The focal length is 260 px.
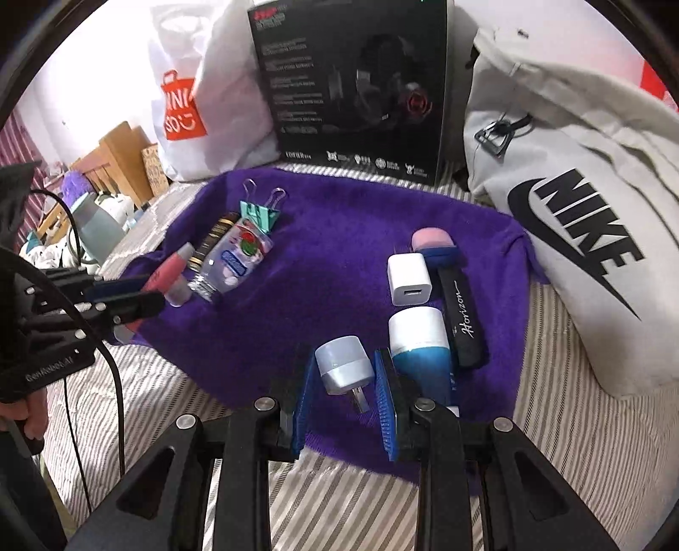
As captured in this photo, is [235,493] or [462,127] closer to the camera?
[235,493]

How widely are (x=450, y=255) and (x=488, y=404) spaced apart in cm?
11.5

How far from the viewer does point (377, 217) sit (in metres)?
0.236

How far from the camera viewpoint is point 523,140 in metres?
0.156

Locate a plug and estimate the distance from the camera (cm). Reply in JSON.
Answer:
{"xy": [344, 370], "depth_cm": 10.5}

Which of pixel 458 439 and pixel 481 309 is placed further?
pixel 481 309

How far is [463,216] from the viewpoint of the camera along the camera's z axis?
202 mm

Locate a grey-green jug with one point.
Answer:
(94,225)

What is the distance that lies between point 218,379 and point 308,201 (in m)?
0.189

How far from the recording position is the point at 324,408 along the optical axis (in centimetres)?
15.6

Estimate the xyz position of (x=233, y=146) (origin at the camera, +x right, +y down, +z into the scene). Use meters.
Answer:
(-0.149, -0.190, 0.290)

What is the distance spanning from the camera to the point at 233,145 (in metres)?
0.288

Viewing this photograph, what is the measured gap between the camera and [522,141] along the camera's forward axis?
0.514ft

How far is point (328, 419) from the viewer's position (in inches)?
5.93

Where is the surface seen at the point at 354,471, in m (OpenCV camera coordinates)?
(0.006, 0.115, 0.134)

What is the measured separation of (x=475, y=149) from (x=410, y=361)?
0.691 ft

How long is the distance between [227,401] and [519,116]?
333 millimetres

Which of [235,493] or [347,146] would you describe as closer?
[235,493]

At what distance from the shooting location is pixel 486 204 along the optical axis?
0.803 feet
